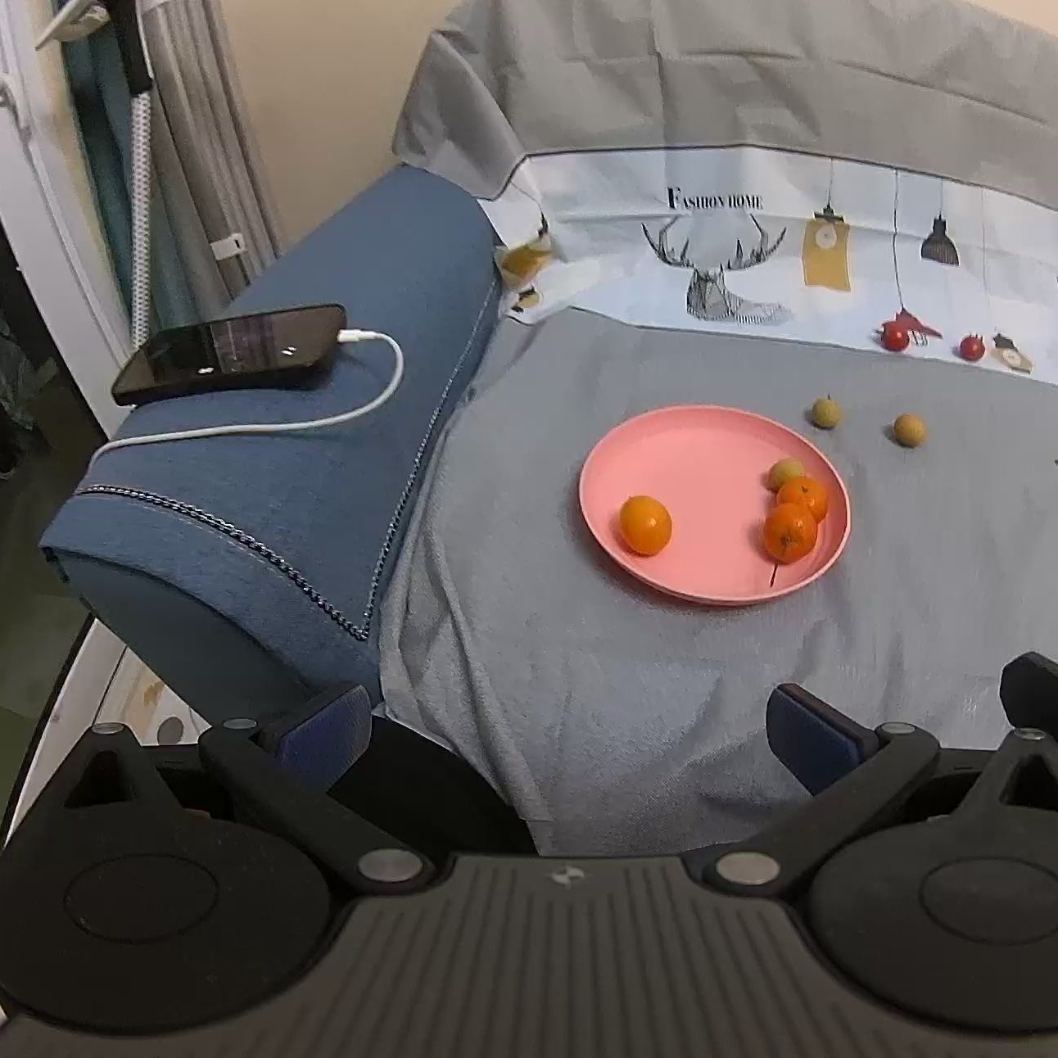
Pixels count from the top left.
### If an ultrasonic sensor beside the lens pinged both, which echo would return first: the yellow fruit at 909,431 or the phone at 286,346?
the phone

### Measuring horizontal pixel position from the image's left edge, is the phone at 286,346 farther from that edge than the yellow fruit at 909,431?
no

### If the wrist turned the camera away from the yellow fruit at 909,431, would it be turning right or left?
left

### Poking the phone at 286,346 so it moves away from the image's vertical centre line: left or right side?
right

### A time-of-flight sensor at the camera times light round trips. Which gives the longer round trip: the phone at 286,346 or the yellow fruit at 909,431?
the yellow fruit

